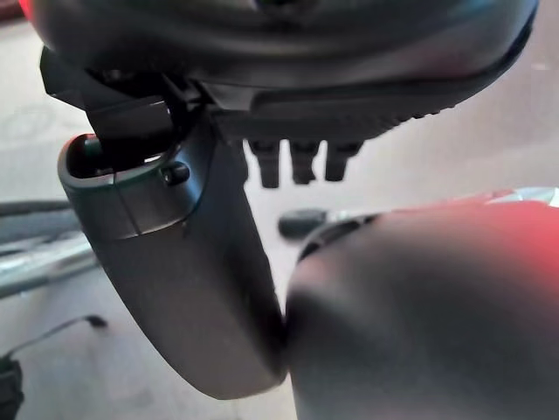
### Quick one: depth of pixel (147, 124)?
5.2 centimetres

### Of the two, pixel (521, 342) and pixel (389, 313), which one is farther back?
pixel (389, 313)

### What's the distance from my viewpoint to pixel (358, 329)?
6.7 centimetres

